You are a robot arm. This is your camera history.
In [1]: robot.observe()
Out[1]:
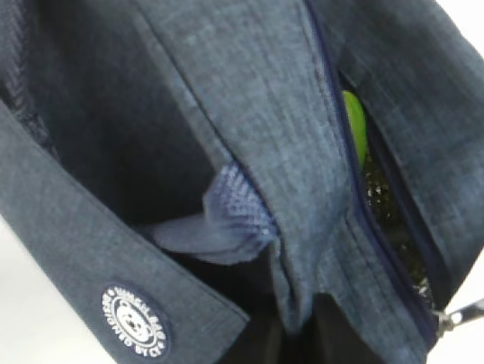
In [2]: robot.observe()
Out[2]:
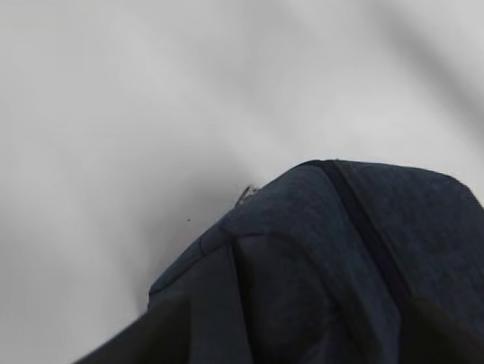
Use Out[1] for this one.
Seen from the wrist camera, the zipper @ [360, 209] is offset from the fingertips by 1.7 cm to the right.
